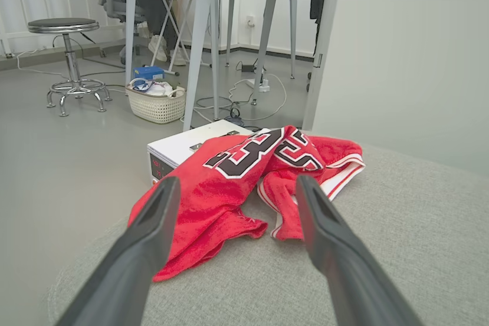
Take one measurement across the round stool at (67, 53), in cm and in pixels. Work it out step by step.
Real size ≈ 41.2 cm
Edges: (62, 18), (75, 97)
Apparent size = sqrt((75 - 62)^2 + (97 - 18)^2) = 80 px
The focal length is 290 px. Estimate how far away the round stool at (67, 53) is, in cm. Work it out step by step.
Depth = focal length * real size / apparent size = 290 * 41.2 / 80 = 149.3 cm
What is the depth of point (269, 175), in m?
0.314
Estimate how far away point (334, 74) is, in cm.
72.5
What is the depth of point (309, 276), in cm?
26.0
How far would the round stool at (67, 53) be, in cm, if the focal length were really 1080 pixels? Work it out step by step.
Depth = focal length * real size / apparent size = 1080 * 41.2 / 80 = 556.2 cm
